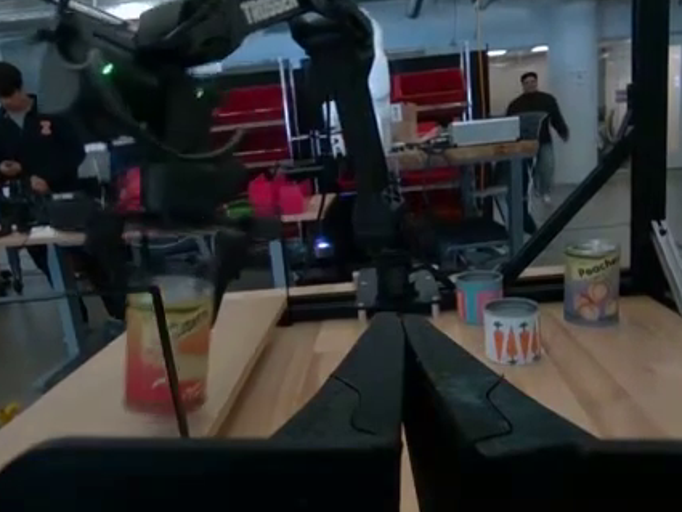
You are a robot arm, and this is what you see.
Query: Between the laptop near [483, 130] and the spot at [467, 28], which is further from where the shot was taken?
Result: the spot at [467, 28]
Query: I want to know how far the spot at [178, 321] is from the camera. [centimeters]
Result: 41.0 centimeters
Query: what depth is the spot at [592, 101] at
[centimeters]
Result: 431.0 centimeters
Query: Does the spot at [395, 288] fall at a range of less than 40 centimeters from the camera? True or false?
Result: false
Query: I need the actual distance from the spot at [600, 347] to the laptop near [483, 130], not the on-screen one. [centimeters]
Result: 199.8 centimeters
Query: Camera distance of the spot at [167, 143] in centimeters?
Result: 41.5 centimeters
